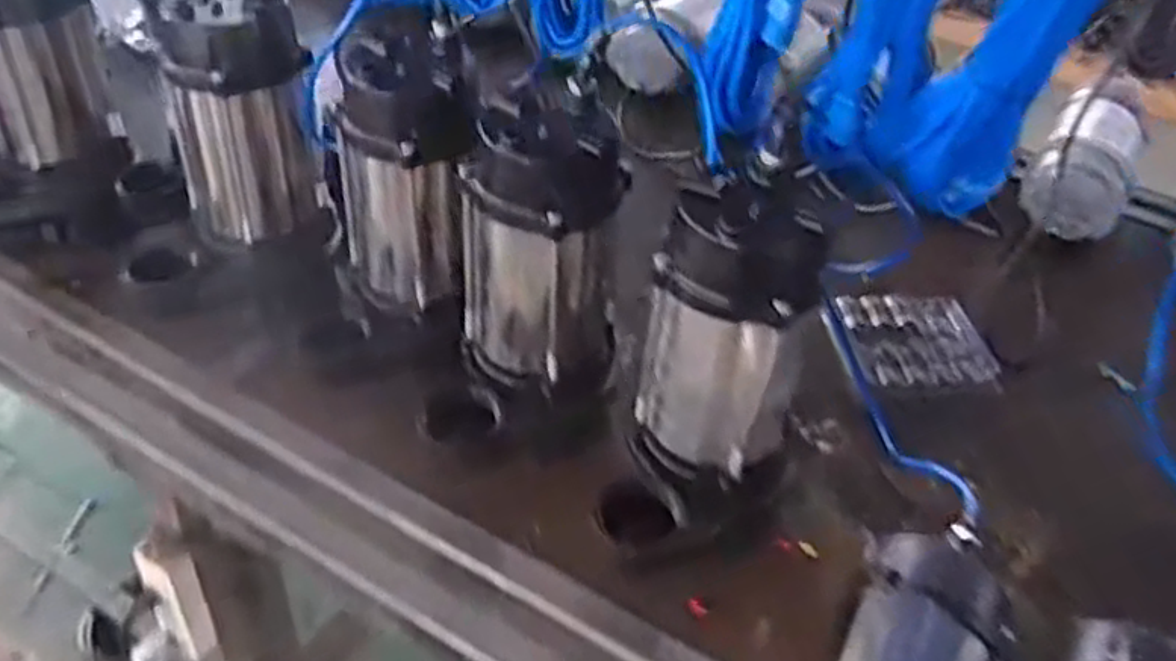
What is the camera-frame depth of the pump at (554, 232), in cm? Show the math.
Edges: (550, 70), (550, 394)
Physical span parallel to the image plane ≈ 27.9 cm
Span in pixels = 394 - 70 = 324 px
Focal length ≈ 940 px
Distance from the camera = focal length · physical span / span in pixels = 940 · 27.9 / 324 = 80.9 cm
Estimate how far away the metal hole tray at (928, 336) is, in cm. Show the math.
Edges: (836, 298), (998, 382)
Physical span parallel to the image plane ≈ 21.0 cm
Span in pixels = √((998 - 836)² + (382 - 298)²) = 182 px
Distance from the camera = focal length · physical span / span in pixels = 940 · 21.0 / 182 = 108.5 cm
